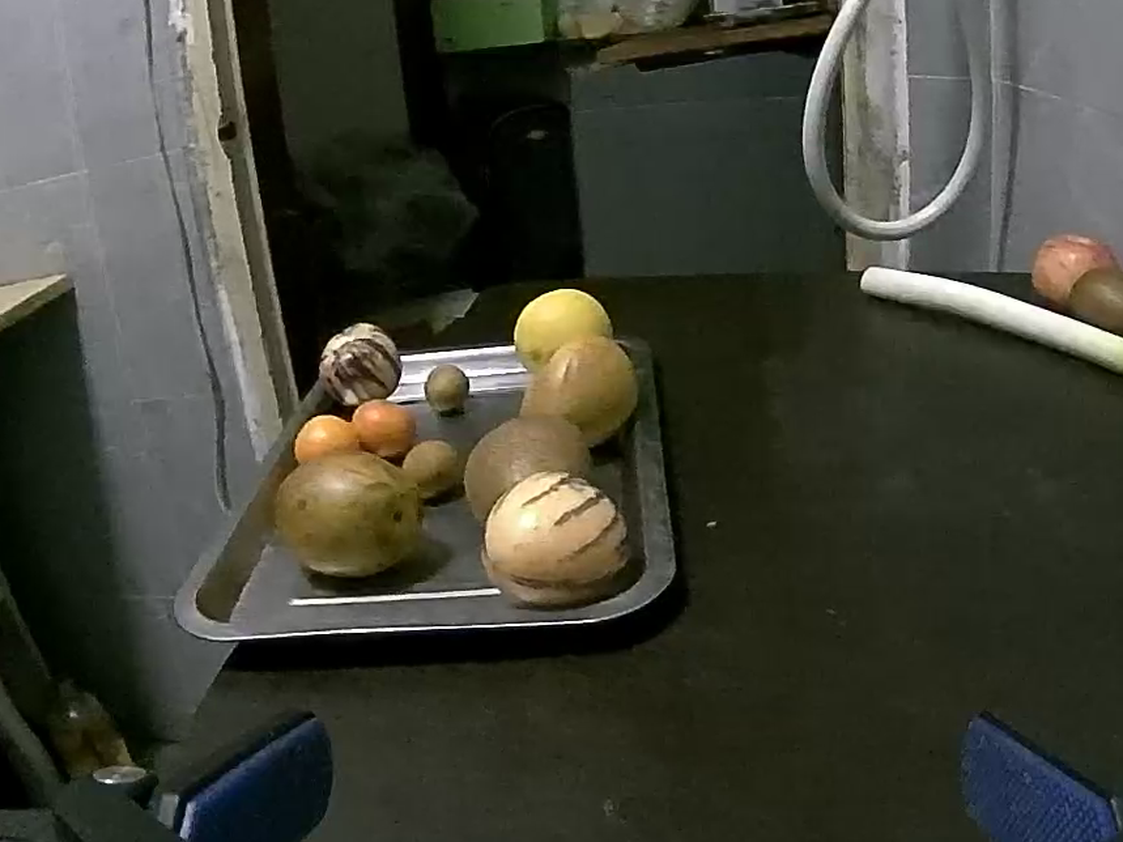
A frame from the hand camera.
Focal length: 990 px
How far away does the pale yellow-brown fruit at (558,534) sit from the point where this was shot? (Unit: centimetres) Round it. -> The depth of the pale yellow-brown fruit at (558,534) is 36 centimetres.
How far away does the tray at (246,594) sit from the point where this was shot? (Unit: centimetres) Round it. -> The depth of the tray at (246,594) is 41 centimetres.
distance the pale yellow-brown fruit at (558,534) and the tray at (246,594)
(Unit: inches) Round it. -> The straight-line distance between the pale yellow-brown fruit at (558,534) and the tray at (246,594) is 6 inches.
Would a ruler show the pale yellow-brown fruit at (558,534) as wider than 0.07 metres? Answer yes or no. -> no
